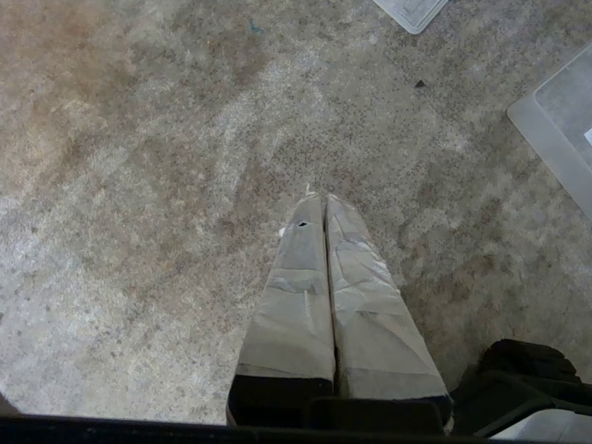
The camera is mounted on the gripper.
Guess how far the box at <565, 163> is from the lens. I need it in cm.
53.6 centimetres, roughly.
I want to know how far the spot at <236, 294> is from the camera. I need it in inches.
I'd estimate 22.1 inches.
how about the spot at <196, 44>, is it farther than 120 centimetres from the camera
nope
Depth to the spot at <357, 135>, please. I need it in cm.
56.8 centimetres or so.
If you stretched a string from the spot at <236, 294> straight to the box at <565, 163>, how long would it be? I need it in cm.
47.8 centimetres or so.
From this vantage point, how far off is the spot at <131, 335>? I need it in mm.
554 millimetres from the camera.
